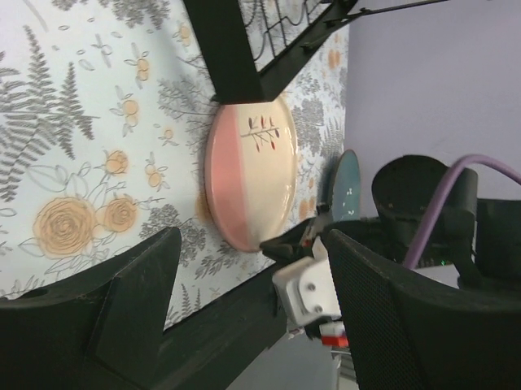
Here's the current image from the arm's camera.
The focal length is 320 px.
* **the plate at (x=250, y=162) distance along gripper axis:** 20 cm
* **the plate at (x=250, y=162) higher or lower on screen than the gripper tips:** higher
